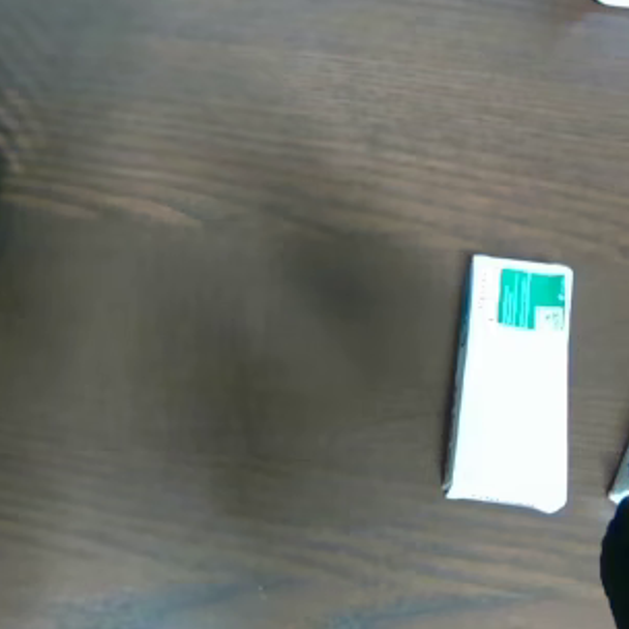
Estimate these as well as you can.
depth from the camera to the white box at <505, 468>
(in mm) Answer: 304 millimetres.
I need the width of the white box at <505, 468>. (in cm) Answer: 5.1 centimetres.
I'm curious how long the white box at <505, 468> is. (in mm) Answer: 122 millimetres.
